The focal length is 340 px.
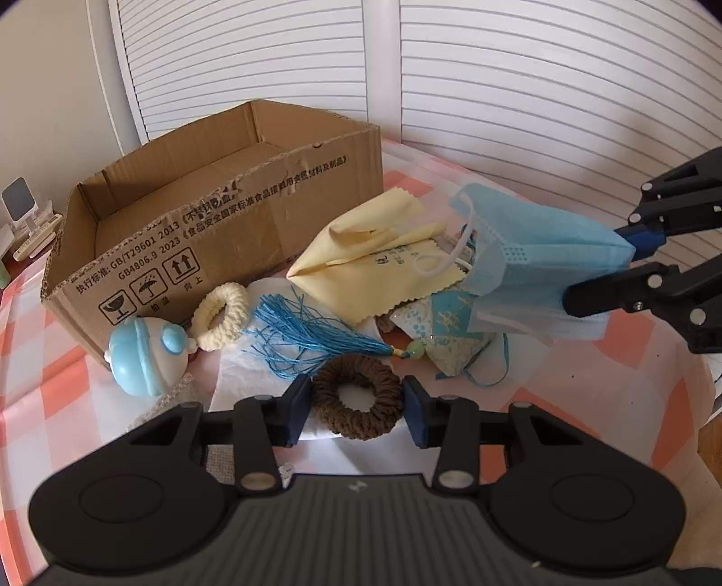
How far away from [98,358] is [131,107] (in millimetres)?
882

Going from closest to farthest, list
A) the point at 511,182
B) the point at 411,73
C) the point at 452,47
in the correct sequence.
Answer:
1. the point at 452,47
2. the point at 411,73
3. the point at 511,182

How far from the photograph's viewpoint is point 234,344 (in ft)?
0.601

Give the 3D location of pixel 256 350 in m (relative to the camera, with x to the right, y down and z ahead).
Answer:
(-0.055, 0.027, 0.179)

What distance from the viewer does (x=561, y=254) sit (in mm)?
115

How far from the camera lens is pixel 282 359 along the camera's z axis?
175 millimetres

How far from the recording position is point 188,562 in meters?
0.033

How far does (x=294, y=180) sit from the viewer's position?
0.649ft

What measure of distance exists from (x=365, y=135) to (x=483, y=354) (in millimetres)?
160

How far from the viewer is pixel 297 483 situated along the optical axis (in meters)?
0.055

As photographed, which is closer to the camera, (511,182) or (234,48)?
(511,182)

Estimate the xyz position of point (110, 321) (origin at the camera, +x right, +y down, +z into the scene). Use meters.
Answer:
(-0.146, 0.012, 0.161)

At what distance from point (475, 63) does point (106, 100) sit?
0.911 meters

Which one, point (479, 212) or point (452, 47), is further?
point (452, 47)

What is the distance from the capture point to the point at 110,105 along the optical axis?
0.616m

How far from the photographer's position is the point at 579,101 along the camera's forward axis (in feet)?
0.892

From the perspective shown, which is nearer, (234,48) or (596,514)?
(596,514)

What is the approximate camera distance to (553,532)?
3.8cm

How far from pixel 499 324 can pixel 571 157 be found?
33.4 centimetres

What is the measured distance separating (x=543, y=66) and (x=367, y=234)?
0.309 m

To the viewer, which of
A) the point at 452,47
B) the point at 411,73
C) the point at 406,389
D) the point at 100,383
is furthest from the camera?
the point at 411,73

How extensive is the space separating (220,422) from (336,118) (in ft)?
0.802

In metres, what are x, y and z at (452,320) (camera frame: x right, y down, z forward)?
(0.051, 0.010, 0.172)
